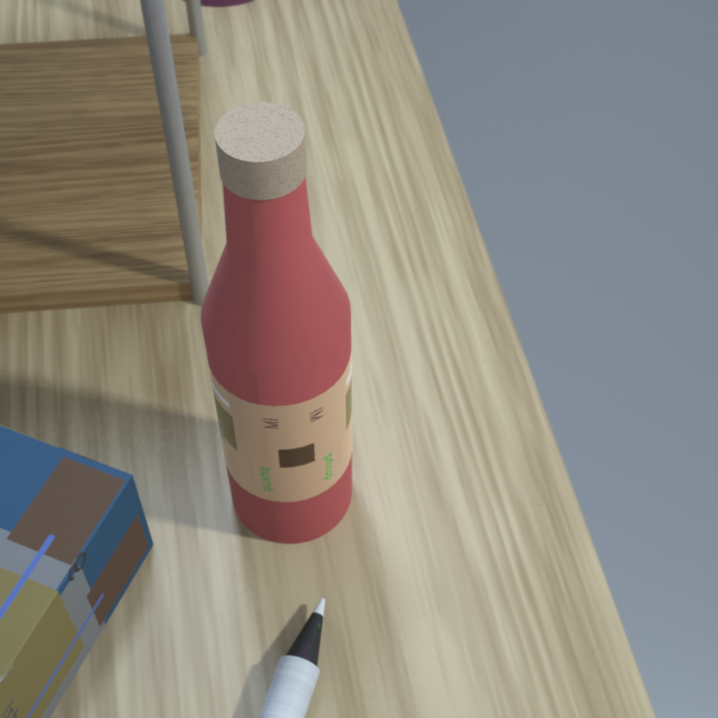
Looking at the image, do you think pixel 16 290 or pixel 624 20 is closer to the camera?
pixel 16 290

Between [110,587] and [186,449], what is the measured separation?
0.091 metres

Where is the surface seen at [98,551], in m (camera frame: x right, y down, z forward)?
(-0.111, 0.082, 0.472)

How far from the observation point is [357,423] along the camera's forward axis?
57.5 centimetres

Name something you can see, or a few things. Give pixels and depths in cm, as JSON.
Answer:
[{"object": "bottle", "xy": [278, 337], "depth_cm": 41.4}]

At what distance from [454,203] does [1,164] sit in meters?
0.276

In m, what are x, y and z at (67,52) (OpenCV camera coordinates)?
(-0.195, -0.205, 0.739)

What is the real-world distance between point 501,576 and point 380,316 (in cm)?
16.8

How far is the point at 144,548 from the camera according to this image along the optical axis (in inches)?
20.52

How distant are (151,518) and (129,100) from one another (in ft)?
0.984

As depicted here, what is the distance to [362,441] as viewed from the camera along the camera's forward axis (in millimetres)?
568

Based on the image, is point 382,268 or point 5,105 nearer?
point 382,268

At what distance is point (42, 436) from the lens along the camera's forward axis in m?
0.570

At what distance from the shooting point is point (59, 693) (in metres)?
0.481

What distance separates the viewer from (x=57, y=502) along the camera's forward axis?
47.1 centimetres

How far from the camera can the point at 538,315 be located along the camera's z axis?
1731 mm

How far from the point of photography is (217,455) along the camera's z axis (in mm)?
563
